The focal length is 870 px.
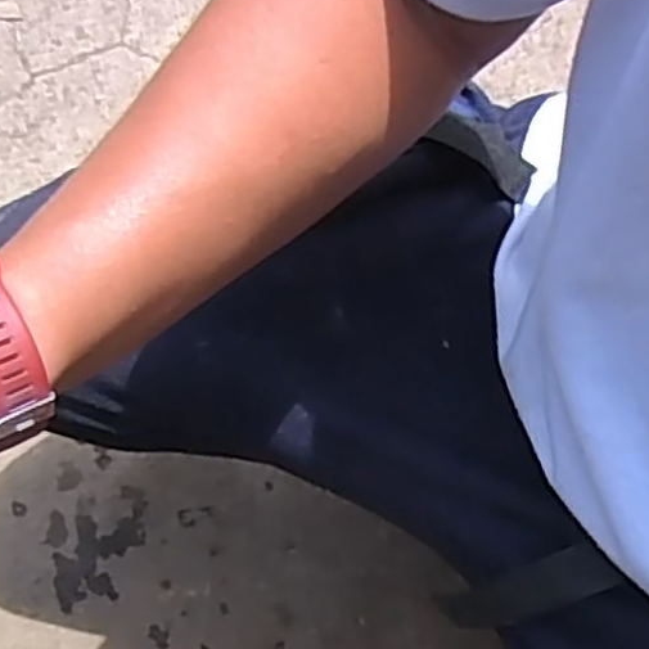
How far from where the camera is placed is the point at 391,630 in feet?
2.481

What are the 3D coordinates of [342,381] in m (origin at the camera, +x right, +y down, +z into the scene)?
(0.008, 0.031, 0.469)

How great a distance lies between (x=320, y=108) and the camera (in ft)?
1.023

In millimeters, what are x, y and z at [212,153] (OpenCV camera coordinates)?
(-40, -59, 303)

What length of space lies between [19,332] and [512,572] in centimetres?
29.4

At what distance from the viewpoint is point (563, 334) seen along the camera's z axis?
0.365 meters

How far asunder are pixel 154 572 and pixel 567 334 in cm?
50.3

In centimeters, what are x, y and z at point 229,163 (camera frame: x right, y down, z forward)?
(-3.4, -5.5, 30.3)

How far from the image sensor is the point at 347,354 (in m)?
0.472

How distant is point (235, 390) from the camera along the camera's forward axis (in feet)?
1.523

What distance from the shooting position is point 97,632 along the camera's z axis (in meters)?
0.729

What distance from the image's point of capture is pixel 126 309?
290mm

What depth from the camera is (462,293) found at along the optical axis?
482mm

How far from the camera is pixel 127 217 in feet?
0.953

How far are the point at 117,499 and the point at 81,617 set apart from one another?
10.6 cm
